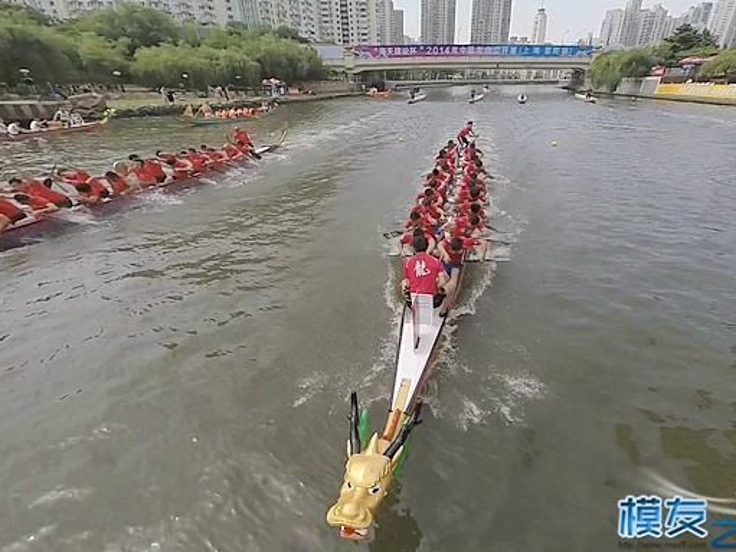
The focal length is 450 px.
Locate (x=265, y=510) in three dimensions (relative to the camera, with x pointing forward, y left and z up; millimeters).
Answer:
(5490, 1191, -2778)

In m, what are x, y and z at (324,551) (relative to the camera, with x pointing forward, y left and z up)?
(5.01, 0.45, -3.00)

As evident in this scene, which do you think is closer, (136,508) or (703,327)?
(136,508)

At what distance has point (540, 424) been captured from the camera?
21.1 ft

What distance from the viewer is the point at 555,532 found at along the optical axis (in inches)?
196

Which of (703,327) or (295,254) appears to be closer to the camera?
(703,327)

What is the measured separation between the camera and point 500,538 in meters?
4.97

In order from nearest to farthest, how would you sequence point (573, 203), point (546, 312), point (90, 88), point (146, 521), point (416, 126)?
point (146, 521), point (546, 312), point (573, 203), point (416, 126), point (90, 88)

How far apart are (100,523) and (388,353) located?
4.58 m

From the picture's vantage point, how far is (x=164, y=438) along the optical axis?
21.9ft

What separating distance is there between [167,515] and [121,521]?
0.51 metres

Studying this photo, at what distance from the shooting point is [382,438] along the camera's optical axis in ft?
17.5

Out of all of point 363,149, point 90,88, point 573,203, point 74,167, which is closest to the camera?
point 573,203

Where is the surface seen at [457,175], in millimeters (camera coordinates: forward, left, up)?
(19691, -3979, 4444)

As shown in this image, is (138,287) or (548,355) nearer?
(548,355)

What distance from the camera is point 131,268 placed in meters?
12.3

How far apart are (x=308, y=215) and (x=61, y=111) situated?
35.8 m

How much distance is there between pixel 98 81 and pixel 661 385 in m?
75.6

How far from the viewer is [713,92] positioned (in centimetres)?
5074

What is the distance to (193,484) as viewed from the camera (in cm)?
593

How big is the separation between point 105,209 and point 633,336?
54.6ft

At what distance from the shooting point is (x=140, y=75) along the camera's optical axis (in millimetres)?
65865

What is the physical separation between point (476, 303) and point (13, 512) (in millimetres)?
8098
